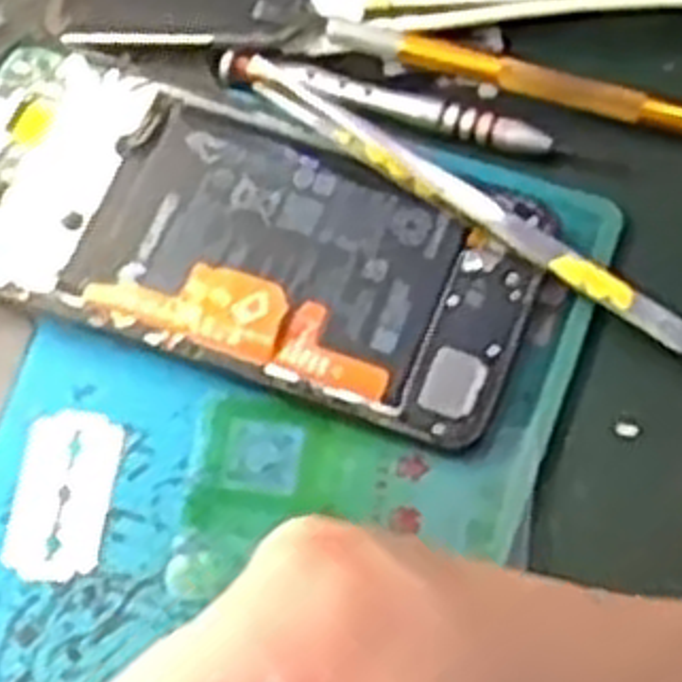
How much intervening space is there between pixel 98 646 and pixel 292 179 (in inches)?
5.09

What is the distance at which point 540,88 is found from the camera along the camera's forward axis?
39.8 cm

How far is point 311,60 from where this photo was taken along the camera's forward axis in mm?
412

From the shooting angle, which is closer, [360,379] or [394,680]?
[394,680]

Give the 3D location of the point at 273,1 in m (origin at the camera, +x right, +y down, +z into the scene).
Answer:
(-0.019, -0.094, 0.409)

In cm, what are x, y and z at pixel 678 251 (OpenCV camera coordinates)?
(9.2, -2.4, 38.7)

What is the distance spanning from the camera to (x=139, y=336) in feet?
1.228

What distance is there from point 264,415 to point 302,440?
0.012 m

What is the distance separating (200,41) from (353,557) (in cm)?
21.8

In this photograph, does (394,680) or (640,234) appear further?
(640,234)

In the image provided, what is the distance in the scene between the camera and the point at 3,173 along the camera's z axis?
1.301 feet

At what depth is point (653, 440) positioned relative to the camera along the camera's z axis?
36.2 cm

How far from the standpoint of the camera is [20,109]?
40.4 cm

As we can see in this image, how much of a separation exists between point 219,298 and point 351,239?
38 millimetres

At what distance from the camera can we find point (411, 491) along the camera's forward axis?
0.360 metres

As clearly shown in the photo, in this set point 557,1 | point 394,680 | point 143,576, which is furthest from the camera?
point 557,1

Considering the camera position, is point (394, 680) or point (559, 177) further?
point (559, 177)

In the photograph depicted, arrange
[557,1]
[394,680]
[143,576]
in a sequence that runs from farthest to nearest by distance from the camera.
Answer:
[557,1] > [143,576] > [394,680]

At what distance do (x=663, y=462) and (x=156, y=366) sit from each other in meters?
0.132

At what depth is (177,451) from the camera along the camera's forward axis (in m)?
0.371

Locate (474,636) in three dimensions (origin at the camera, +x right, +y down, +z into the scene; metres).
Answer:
(0.021, 0.046, 0.222)

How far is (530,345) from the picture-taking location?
1.220ft
